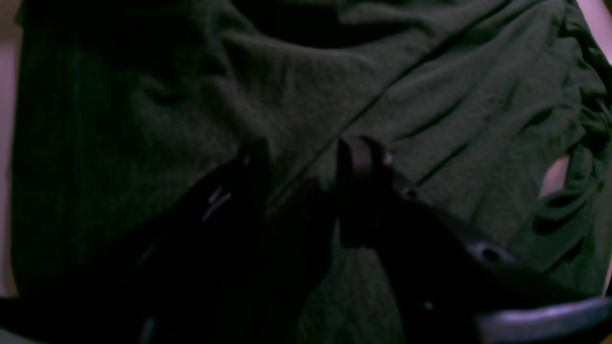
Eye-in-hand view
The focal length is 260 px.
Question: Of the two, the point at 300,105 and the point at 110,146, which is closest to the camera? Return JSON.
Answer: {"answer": "point at 110,146"}

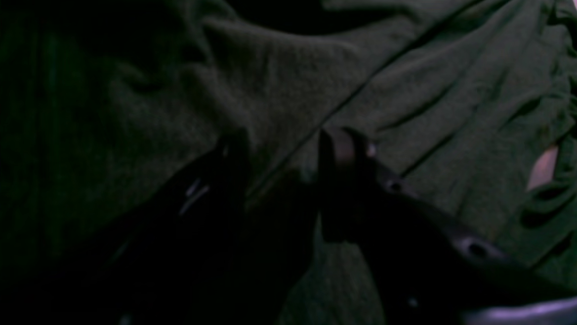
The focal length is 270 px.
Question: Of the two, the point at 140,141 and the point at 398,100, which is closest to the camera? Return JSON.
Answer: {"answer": "point at 140,141"}

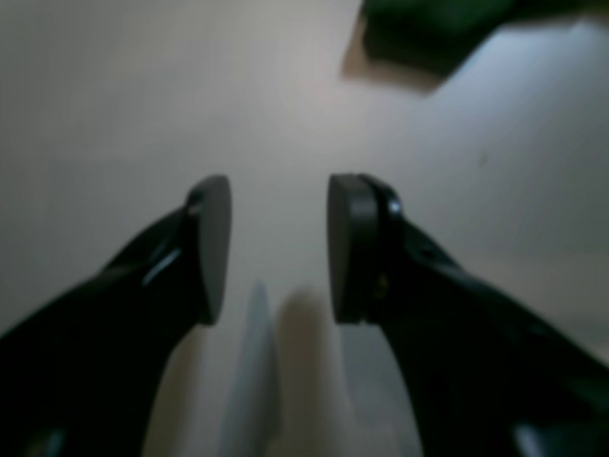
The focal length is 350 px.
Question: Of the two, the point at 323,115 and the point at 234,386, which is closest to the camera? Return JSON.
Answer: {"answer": "point at 234,386"}

